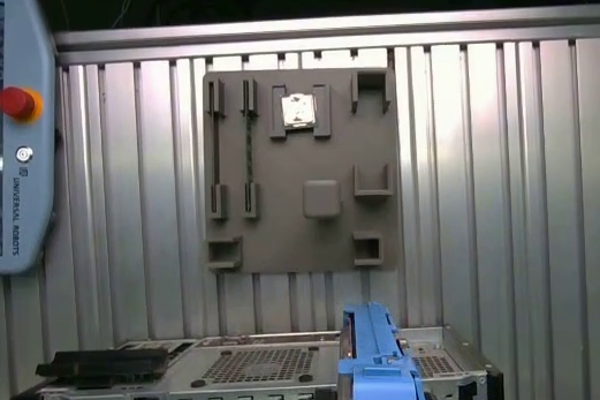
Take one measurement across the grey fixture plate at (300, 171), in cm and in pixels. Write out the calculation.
Actual size: about 21.9 cm
Opposite edges: (298, 70), (302, 273)
Size in the image = sqrt((302 - 298)^2 + (273 - 70)^2) = 203 px
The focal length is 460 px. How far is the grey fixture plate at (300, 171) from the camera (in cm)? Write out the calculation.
Distance = focal length * actual size / size in the image = 460 * 21.9 / 203 = 49.6 cm
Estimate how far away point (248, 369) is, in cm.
37.5
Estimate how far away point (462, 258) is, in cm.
50.1
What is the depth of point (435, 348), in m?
0.462
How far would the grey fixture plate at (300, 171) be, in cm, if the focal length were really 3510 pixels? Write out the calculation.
Distance = focal length * actual size / size in the image = 3510 * 21.9 / 203 = 378.7 cm
